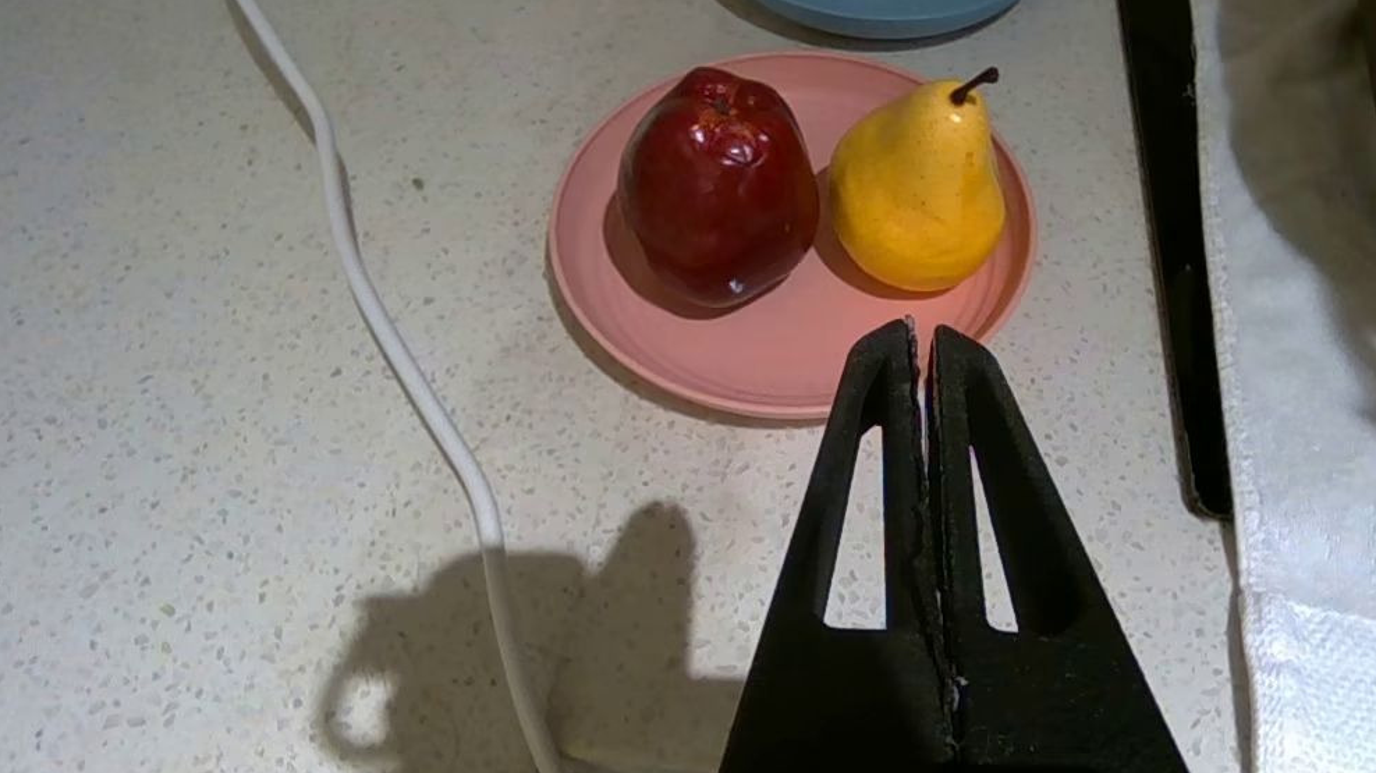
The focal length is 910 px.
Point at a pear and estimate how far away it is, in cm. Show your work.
Pixel: (915, 199)
Opposite edges: (911, 92), (921, 291)
Span in pixels = √((921 − 911)² + (291 − 92)²) = 199 px
Physical span ≈ 7.4 cm
Depth = focal length × physical span / span in pixels = 910 × 7.4 / 199 = 33.8 cm
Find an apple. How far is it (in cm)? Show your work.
Pixel: (717, 192)
Opposite edges: (667, 94), (774, 284)
Span in pixels = √((774 − 667)² + (284 − 94)²) = 218 px
Physical span ≈ 7.7 cm
Depth = focal length × physical span / span in pixels = 910 × 7.7 / 218 = 32.1 cm
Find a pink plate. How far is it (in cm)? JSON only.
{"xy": [748, 360], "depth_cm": 34.1}
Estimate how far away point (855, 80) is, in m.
0.418
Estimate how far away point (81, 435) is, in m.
0.319
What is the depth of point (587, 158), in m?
0.369
